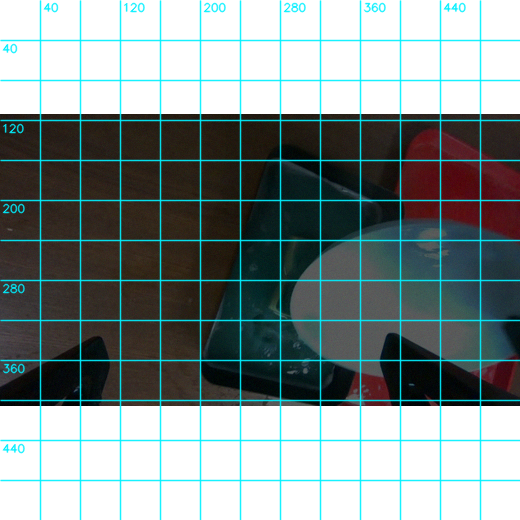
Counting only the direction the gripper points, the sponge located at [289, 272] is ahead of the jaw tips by 0.223 meters.
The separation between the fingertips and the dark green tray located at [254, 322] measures 0.248 meters.
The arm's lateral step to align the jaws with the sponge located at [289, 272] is 0.053 meters right.
